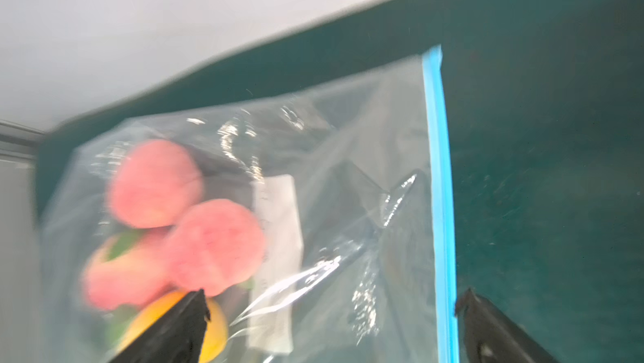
[request] How far must the end effector move forward until its tips are level with the yellow fruit at pixel (x=215, y=329), in cm?
[reply] 8.8 centimeters
[request] How far forward until the jaws are level with the white label at pixel (x=283, y=257), in cm?
[reply] 12.2 centimeters
[request] Where does the yellow fruit at pixel (x=215, y=329) sit laterally compared with the fingertips, in cm?
[reply] 10.5 centimeters to the left
[request] For the white label at pixel (x=283, y=257), what's the left/right correction for the gripper, in cm?
[reply] 4.9 centimeters to the left
[request] in the cam frame, jaws up or down toward the yellow fruit at pixel (x=215, y=329)
[reply] Down
